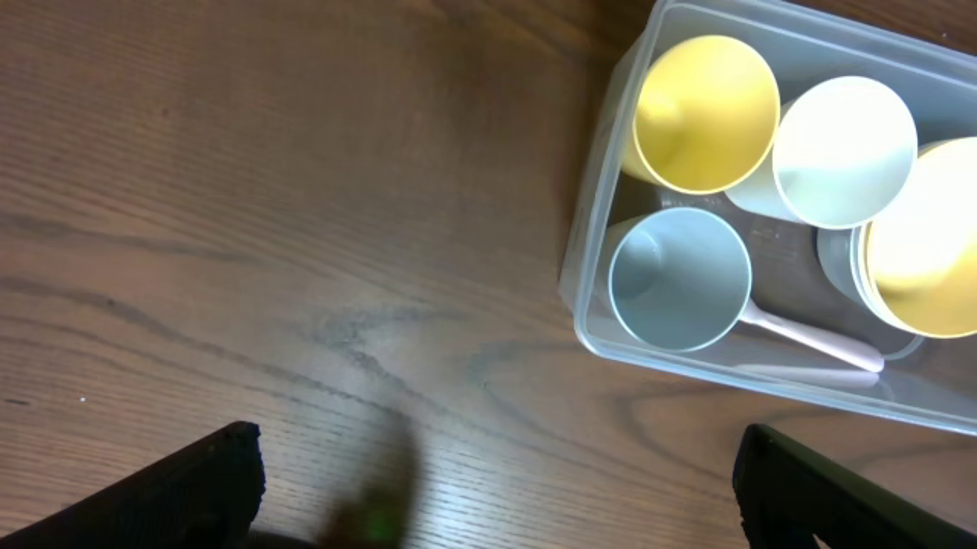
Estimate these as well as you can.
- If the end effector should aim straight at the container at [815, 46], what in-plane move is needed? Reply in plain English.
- For a straight-on approach to the container at [815, 46], shift the end effector 16.5 cm right and 6.7 cm up.
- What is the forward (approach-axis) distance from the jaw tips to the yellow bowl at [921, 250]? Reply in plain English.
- Looking down the gripper's axis, the fingertips are behind the yellow bowl at [921, 250] by 23.7 cm.
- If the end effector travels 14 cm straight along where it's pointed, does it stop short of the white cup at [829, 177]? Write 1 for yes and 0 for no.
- 1
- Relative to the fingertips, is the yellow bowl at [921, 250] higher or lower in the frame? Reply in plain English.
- In the frame, the yellow bowl at [921, 250] appears higher than the fingertips.
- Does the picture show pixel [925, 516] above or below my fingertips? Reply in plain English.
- In the picture, pixel [925, 516] is below the fingertips.
